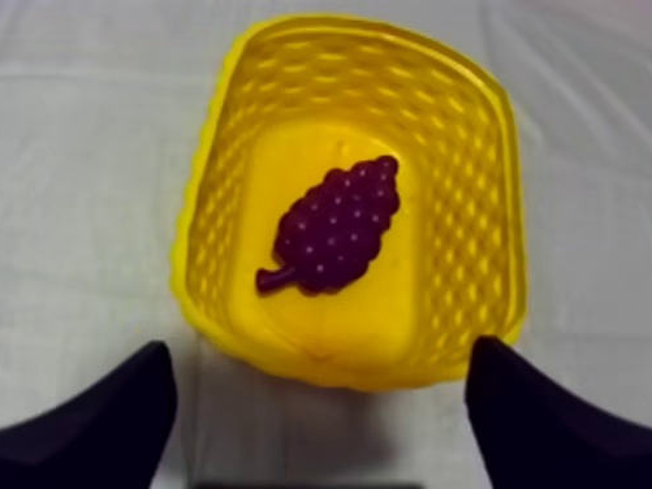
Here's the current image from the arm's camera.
### Work out which of pixel (x=595, y=38) and the grapes located at (x=337, y=224) is closer to the camera.
It looks like the grapes located at (x=337, y=224) is nearer.

### What's the range from the camera to pixel (x=249, y=431)?
It's roughly 29.9 cm from the lens.

### I'm trying to tell which is farther from the camera, pixel (x=564, y=176) or pixel (x=368, y=403).
It's pixel (x=564, y=176).

### Depth reading at pixel (x=447, y=410)?
That's 32.6 cm.

### Find the depth of pixel (x=47, y=367).
Somewhere near 28.8 cm.

